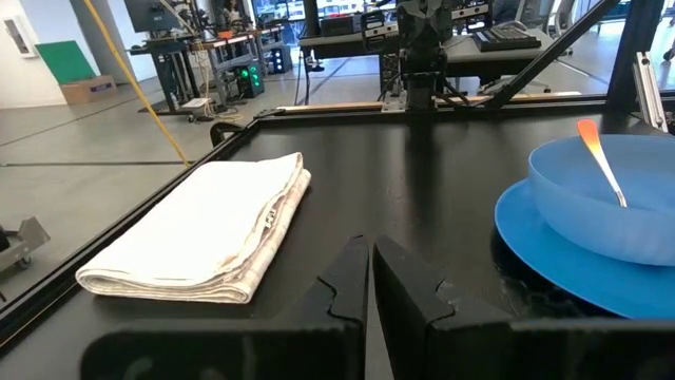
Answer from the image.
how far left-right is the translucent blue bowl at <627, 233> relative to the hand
Right by 20.7 cm
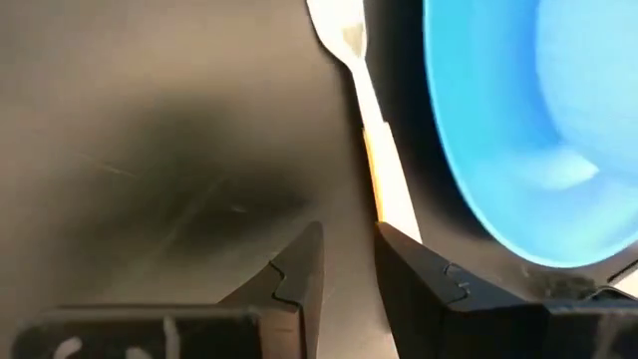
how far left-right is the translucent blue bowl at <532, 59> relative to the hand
Right by 9.7 cm
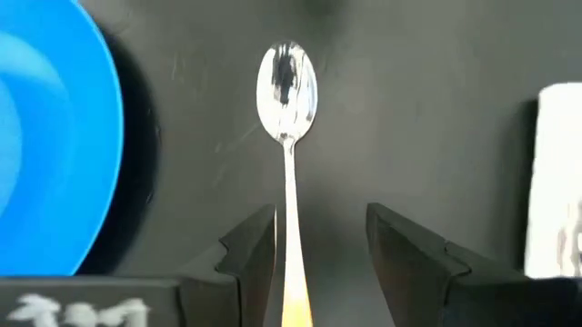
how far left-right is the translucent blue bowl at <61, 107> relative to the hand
Left by 15.1 cm
